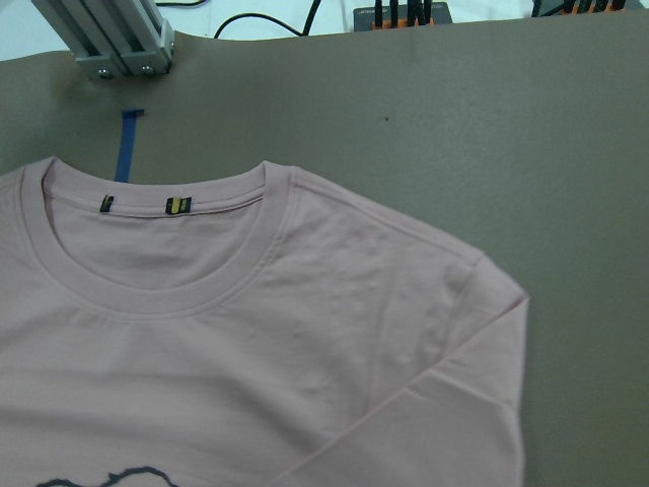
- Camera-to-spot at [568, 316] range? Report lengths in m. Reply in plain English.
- It's 0.27 m away.
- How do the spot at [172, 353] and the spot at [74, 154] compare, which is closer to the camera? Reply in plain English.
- Looks like the spot at [172, 353].
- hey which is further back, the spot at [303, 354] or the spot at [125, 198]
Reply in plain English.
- It would be the spot at [125, 198].
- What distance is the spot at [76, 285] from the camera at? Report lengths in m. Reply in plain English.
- Close to 0.30 m.
